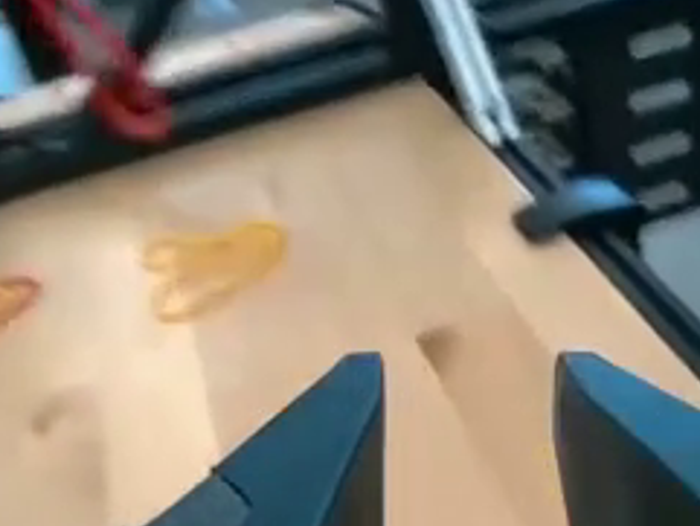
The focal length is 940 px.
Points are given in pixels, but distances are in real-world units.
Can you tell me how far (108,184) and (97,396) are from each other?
19.8 centimetres

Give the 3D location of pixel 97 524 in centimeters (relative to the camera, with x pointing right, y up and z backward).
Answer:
(-9.6, -10.0, -36.5)

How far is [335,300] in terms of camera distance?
44.9 cm

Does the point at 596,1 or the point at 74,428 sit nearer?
the point at 74,428

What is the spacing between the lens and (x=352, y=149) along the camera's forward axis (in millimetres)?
563

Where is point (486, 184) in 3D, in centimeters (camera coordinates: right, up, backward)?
(7.4, 4.2, -50.4)

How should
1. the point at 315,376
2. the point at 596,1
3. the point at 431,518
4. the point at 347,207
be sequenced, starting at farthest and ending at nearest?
the point at 596,1 → the point at 347,207 → the point at 315,376 → the point at 431,518

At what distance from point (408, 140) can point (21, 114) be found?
0.884 feet

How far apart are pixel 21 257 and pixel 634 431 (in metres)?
0.503

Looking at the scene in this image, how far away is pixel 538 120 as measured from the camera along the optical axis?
0.654m

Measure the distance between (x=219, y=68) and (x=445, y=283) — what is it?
0.983 ft

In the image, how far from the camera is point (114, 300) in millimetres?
486

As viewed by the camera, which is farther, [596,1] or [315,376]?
[596,1]

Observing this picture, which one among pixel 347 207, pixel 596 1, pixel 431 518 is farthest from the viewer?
pixel 596 1

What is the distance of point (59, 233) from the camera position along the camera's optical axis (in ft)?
1.817

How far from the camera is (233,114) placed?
1.998 feet

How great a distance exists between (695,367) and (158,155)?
1.217 feet

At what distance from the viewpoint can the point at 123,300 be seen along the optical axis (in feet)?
1.591

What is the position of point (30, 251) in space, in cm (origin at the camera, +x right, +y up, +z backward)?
(-18.1, 0.7, -54.2)

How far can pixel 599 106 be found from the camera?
65.8cm

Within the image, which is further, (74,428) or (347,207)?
(347,207)

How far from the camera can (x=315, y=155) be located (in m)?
0.569

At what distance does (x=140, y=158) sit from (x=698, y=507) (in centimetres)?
56.5
